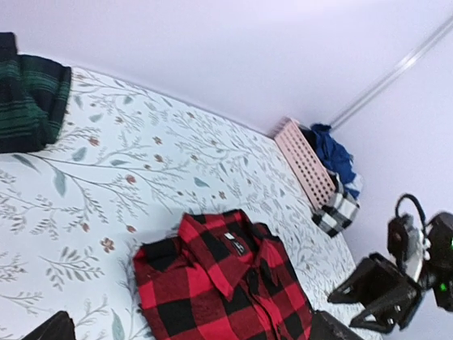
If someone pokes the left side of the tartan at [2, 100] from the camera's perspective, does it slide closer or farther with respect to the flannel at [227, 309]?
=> closer
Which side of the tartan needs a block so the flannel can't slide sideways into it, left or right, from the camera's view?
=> right
